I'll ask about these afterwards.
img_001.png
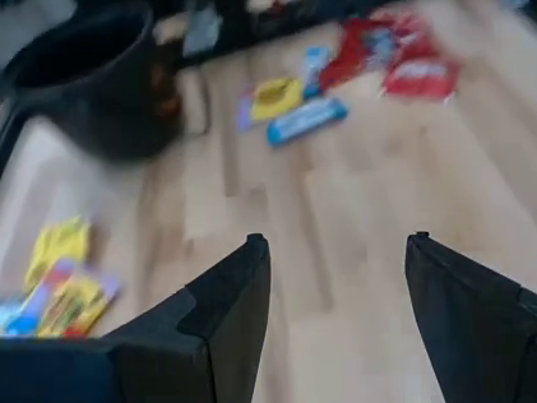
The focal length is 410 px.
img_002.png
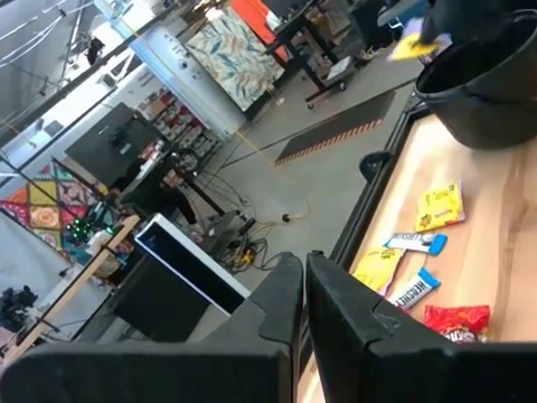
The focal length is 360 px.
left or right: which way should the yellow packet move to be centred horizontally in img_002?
Left.
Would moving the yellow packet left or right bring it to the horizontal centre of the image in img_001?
Right.
